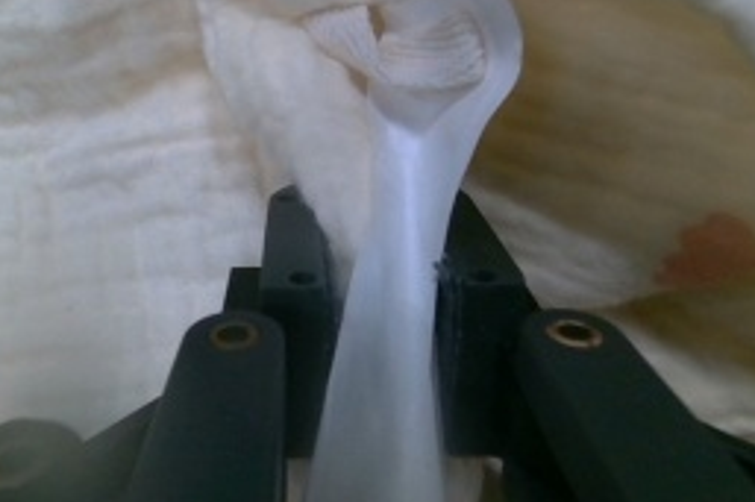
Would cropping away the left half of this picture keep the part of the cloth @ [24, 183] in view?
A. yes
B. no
B

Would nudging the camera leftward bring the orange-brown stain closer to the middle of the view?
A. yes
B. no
B

